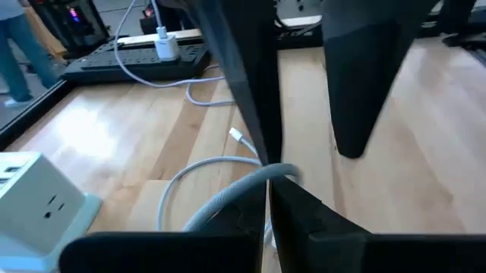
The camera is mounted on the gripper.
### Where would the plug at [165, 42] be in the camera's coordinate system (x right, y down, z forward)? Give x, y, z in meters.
(-0.136, -0.167, 0.426)

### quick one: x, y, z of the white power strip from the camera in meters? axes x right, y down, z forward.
(-0.178, 0.067, 0.221)

